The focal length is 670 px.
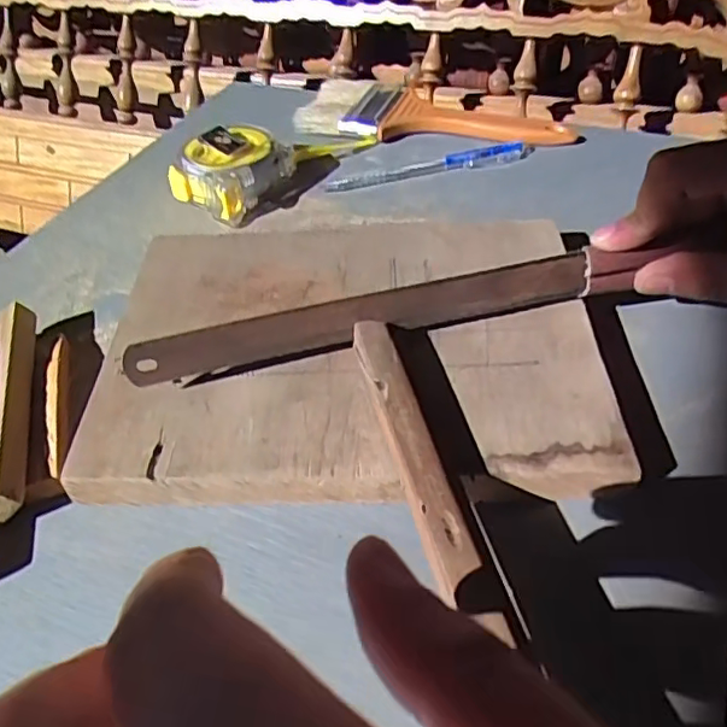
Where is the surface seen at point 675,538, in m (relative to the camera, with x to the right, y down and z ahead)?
(0.113, 0.064, 0.246)

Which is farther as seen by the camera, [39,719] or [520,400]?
[520,400]

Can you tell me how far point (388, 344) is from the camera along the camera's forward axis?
0.901ft

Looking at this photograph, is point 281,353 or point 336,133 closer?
point 281,353

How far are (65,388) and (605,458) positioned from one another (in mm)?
231

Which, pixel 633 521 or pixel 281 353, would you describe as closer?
pixel 633 521

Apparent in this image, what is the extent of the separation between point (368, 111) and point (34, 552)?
0.35m

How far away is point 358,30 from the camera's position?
805 mm

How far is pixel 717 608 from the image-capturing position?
226 mm

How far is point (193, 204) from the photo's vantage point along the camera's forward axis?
1.361 ft

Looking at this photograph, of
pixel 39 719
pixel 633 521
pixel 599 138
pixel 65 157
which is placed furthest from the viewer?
pixel 65 157

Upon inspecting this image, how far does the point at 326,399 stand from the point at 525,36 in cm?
61.2

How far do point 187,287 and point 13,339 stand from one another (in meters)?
0.09

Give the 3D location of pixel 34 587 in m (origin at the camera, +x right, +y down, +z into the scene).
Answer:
(-0.122, 0.083, 0.247)

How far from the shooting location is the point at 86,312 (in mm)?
357

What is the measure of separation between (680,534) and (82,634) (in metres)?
0.22

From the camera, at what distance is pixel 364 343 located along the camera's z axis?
27.6cm

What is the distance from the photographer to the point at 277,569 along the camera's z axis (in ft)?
0.81

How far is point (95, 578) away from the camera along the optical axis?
0.25m

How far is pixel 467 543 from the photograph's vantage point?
0.696ft

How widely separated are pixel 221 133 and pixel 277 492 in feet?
0.84

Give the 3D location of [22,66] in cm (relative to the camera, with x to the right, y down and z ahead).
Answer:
(-52.7, -45.8, 102.7)

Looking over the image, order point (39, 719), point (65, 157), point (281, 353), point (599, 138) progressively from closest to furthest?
point (39, 719) → point (281, 353) → point (599, 138) → point (65, 157)
